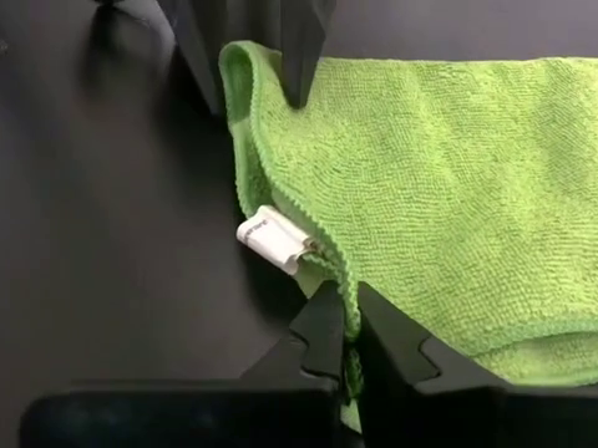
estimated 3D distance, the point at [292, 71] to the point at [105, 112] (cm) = 8.1
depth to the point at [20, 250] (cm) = 13.4
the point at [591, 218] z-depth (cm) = 15.8
